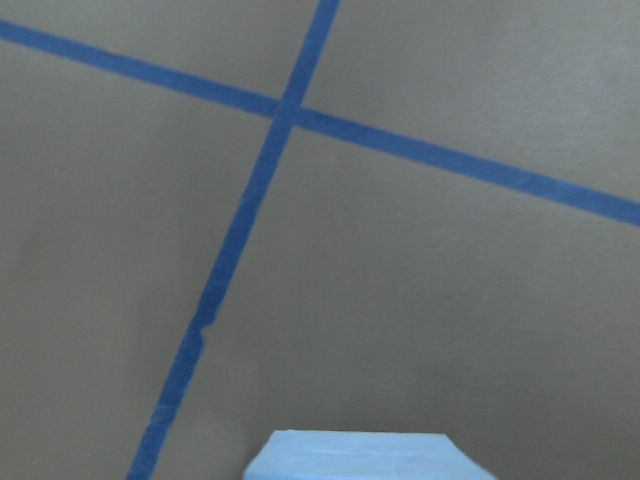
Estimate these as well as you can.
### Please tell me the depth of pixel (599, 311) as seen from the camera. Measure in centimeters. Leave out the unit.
18.5

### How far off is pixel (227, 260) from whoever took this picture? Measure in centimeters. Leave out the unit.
20.3

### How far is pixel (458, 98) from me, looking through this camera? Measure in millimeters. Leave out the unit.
210

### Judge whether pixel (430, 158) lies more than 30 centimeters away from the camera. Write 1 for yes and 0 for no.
0

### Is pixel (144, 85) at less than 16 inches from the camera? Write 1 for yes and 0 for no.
1

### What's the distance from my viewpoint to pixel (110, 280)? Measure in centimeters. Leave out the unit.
20.6

